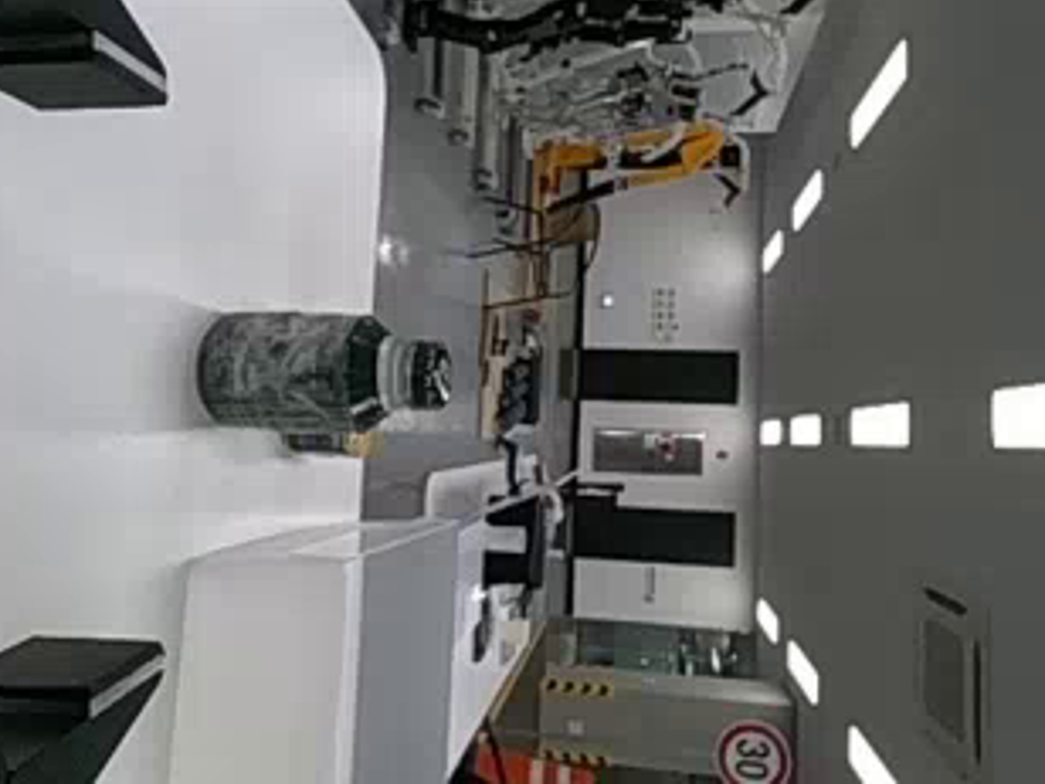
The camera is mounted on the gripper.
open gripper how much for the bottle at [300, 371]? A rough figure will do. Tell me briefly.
Approximately 62 mm.
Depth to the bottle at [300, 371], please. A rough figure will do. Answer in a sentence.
The camera is 382 mm from the bottle at [300, 371].
